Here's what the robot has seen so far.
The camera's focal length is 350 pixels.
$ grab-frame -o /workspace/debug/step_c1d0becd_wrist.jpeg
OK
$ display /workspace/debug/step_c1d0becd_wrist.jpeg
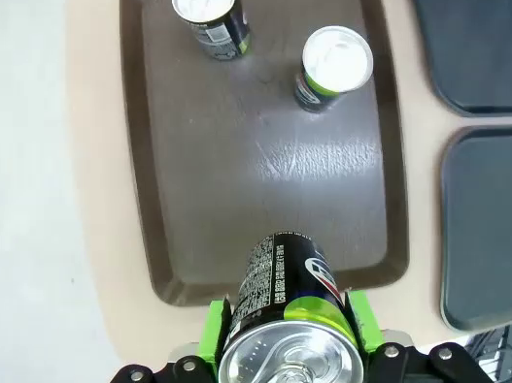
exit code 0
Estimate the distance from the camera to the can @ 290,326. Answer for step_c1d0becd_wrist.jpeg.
10.3 centimeters
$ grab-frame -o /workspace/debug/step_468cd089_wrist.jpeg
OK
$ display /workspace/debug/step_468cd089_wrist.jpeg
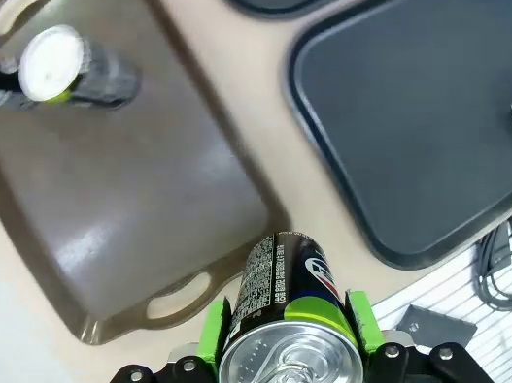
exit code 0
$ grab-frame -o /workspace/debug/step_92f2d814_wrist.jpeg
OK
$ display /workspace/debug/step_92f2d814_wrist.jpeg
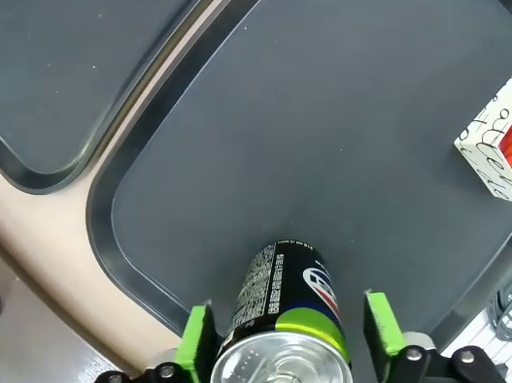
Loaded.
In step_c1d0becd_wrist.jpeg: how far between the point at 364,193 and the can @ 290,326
29.2 centimeters
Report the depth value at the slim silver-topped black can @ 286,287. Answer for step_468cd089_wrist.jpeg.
12.8 centimeters
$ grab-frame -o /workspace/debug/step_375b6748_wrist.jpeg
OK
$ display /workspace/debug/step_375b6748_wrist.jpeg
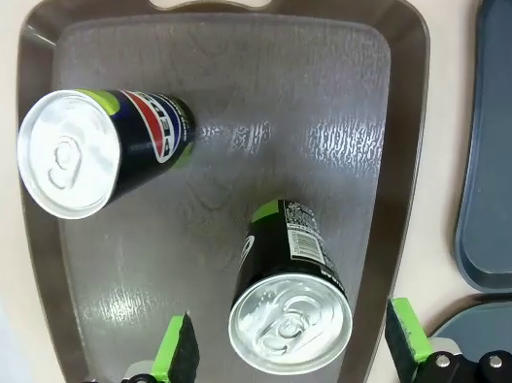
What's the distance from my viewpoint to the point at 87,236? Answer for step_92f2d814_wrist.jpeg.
23.5 centimeters
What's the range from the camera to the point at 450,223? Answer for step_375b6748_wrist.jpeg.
24.4 centimeters
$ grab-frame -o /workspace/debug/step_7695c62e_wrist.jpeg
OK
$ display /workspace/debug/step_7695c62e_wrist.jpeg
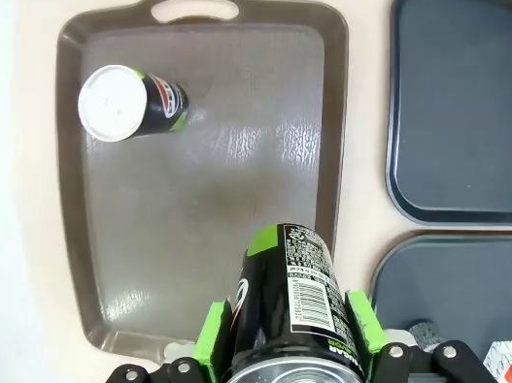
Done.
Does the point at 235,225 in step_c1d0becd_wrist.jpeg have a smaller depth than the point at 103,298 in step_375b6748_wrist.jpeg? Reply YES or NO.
NO
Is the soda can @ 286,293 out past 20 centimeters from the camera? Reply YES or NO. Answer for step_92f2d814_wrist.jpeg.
NO
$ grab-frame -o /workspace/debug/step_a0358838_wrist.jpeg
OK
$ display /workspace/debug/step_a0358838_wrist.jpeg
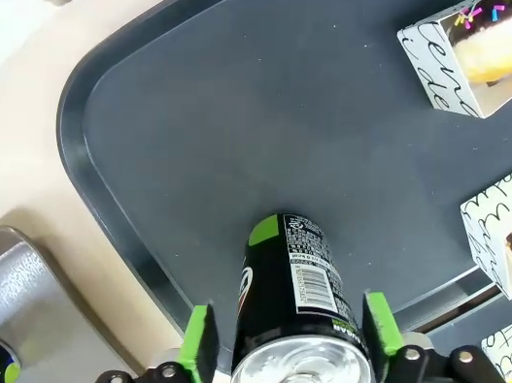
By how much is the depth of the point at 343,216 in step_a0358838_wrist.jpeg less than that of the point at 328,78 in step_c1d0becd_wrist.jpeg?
3.3 centimeters
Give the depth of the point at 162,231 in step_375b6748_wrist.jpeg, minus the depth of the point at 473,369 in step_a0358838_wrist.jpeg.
18.1 centimeters
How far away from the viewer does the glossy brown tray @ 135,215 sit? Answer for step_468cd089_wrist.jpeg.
34.2 centimeters
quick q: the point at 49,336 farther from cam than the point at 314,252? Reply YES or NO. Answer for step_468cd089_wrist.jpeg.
YES
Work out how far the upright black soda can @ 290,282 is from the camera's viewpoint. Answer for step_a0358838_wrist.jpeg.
13.5 centimeters
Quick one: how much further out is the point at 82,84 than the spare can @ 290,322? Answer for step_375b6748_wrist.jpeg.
9.7 centimeters
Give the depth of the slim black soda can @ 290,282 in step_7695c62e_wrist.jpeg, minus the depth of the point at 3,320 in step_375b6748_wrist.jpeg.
-17.9 centimeters
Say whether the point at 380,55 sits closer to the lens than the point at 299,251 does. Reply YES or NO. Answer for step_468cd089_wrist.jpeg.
NO
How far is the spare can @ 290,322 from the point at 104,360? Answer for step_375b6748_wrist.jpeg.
26.1 centimeters
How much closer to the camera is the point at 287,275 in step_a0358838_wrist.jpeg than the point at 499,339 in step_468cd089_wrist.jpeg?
36.6 centimeters
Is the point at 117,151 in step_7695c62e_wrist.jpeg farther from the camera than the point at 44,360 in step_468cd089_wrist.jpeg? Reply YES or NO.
NO
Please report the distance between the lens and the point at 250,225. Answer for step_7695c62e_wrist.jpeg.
35.7 centimeters
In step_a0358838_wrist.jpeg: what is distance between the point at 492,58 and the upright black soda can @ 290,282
12.6 centimeters
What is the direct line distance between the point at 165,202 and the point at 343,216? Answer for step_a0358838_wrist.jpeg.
11.0 centimeters
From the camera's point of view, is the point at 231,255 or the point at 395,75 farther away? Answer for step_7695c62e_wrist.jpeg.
the point at 231,255
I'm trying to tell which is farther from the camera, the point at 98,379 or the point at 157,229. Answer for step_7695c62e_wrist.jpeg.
the point at 98,379
